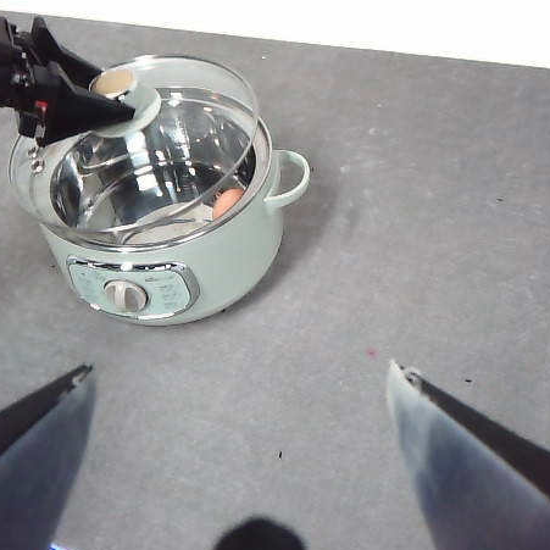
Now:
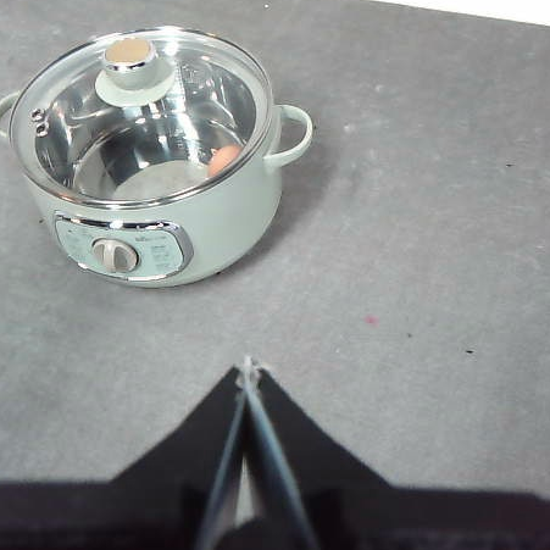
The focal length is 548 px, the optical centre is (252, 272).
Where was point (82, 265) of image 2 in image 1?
[94, 306]
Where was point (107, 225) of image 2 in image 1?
[118, 267]
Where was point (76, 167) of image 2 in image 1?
[87, 214]
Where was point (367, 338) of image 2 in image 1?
[369, 370]
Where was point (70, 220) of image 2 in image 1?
[83, 263]
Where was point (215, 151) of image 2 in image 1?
[219, 195]
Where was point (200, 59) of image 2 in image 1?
[202, 110]
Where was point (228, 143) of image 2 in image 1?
[231, 186]
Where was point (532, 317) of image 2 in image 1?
[528, 345]
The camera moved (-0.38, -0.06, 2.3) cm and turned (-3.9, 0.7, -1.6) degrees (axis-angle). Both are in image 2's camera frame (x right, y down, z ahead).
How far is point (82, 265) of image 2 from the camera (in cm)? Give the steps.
In image 1: (94, 306)
Lens distortion: small
Corrected for the turn = (94, 306) rotated by (3.9, -0.7, 1.6) degrees = (87, 264)
Shift in x = 87 - 82 = 5 px, too small to triangulate
Estimated depth ~ 51.0 cm
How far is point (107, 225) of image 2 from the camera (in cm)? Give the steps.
In image 1: (118, 267)
Lens distortion: small
Corrected for the turn = (118, 267) rotated by (3.9, -0.7, 1.6) degrees = (111, 226)
Shift in x = 111 - 107 = 4 px, too small to triangulate
Estimated depth ~ 45.4 cm
